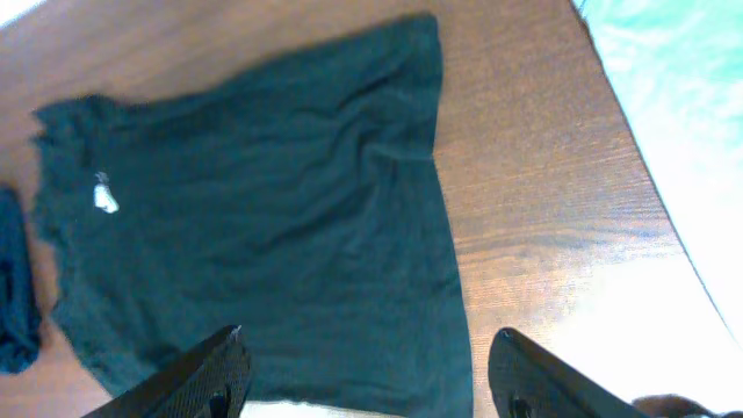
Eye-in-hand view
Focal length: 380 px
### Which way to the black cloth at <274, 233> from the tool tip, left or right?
Left.

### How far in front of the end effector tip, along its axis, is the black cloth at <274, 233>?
About 27.6 centimetres.

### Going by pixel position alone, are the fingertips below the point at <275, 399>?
No.

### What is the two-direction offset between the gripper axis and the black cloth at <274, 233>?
10.0 centimetres left, 11.8 centimetres down.

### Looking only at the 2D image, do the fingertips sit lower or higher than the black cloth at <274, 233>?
Lower.

